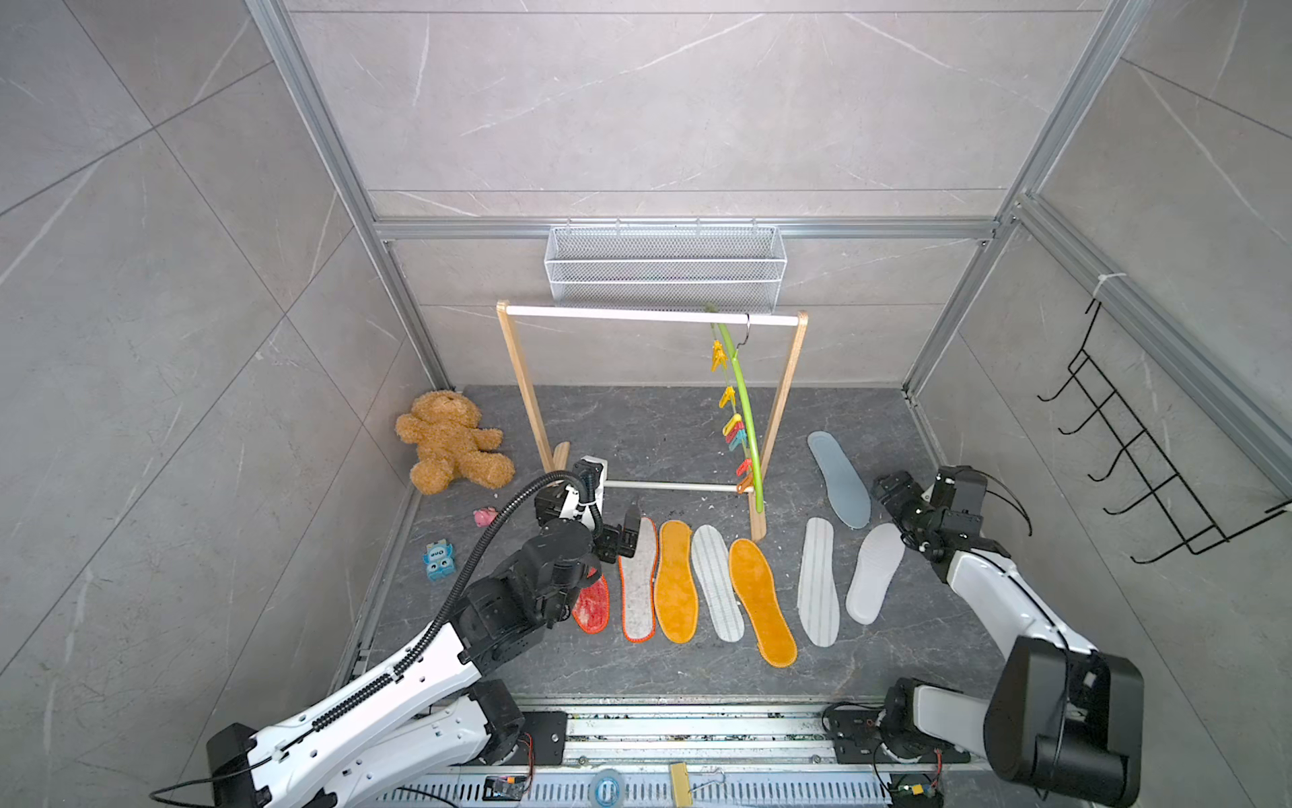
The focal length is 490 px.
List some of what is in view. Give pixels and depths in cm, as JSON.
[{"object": "brown teddy bear", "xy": [445, 429], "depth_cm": 103.5}, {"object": "white wire mesh basket", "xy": [716, 277], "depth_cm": 95.5}]
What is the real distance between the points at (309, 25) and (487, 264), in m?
0.419
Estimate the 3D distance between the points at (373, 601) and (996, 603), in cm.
100.7
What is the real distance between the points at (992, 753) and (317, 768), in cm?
59.8
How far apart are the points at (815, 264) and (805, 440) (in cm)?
37.9
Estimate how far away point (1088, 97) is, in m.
0.763
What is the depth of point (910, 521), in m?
0.764
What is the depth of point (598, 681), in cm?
80.6
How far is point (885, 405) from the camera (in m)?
1.210
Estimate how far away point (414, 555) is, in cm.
95.7
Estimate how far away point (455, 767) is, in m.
0.722
